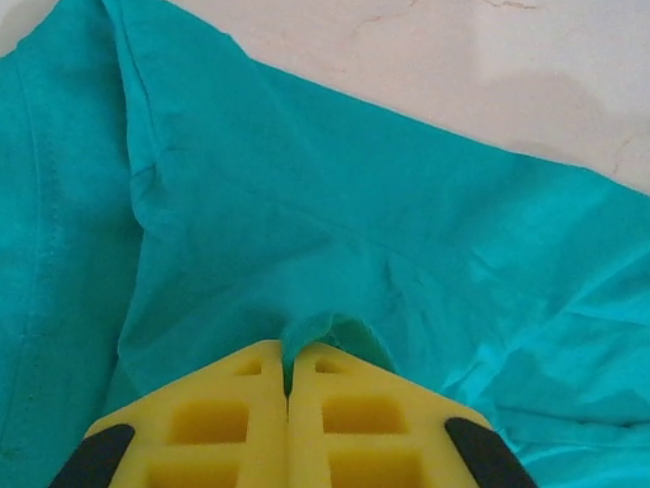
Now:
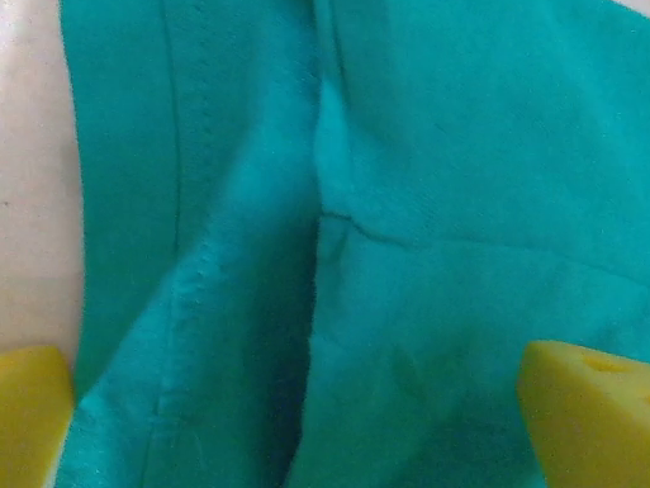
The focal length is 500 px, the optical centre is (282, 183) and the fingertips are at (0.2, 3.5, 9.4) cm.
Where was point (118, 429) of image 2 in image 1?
[0, 342]
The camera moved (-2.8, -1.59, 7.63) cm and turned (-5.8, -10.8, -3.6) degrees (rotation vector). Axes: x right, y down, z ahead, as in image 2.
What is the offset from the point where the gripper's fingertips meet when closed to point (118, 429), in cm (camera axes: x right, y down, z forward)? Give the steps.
Match in image 1: (0, 342)
Lens distortion: small
Corrected for the turn = (0, 342) rotated by (5.8, 10.8, 3.6) degrees = (112, 264)
Disparity in y = 264 - 429 = -165 px
Pixels from centre = 264 - 183 = 81 px
Depth = (focal length * move down - pixels from centre * move ahead) / disparity = (500 * (-1.59) - 81 * 7.63) / (-165) = (-795 - 618.03) / (-165) = -1413.03 / (-165) = 8.6 cm
Right of the camera = (x - centre x) * depth / focal length = (118 - 282) * 8.6 / 500 = -2.8 cm
Down from the camera = (y - centre y) * depth / focal length = (429 - 183) * 8.6 / 500 = 4.2 cm
Offset = (right, down, depth) - fingertips = (-2.8, 4.2, 8.6) - (0.2, 3.5, 9.4) = (-3.0, 0.7, -0.8) cm
Is that point where the fingertips would close? maybe
